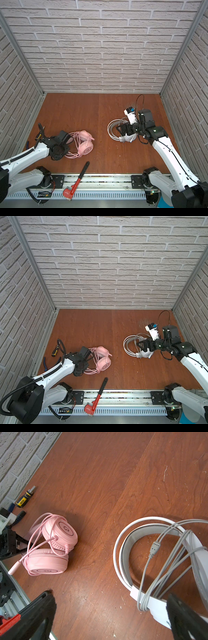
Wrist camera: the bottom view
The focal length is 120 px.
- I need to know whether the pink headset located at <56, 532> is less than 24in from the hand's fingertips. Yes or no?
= Yes
